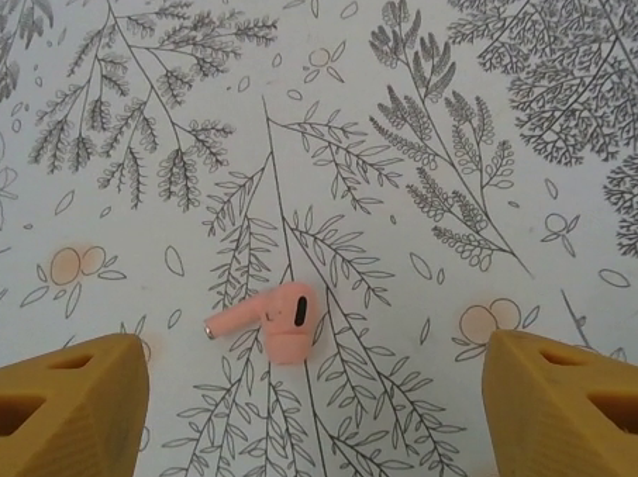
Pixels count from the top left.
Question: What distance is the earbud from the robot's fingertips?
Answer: 2.1 in

